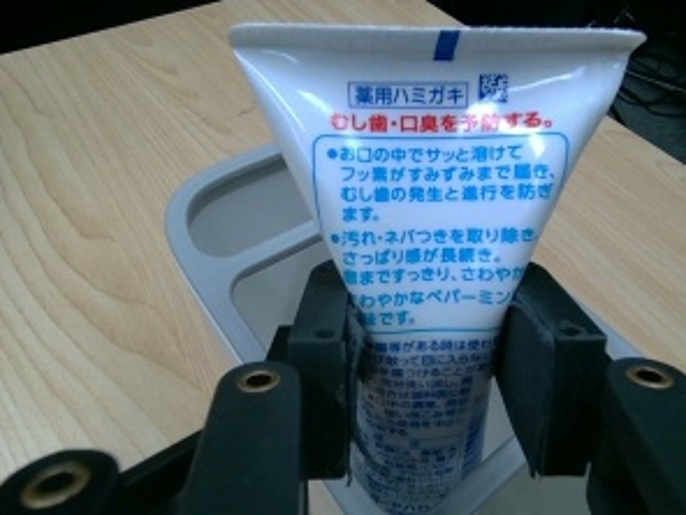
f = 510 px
Compare the white toothpaste tube at x=439, y=179 with point x=172, y=28: which one is closer to the camera?
[a] the white toothpaste tube at x=439, y=179
[b] point x=172, y=28
Answer: [a] the white toothpaste tube at x=439, y=179
Next: point x=309, y=5 or point x=492, y=209, which is closer to the camera?
[a] point x=492, y=209
[b] point x=309, y=5
Answer: [a] point x=492, y=209
Measure the white toothpaste tube at x=439, y=179 to point x=388, y=110, straight line.
Answer: 1.3 cm
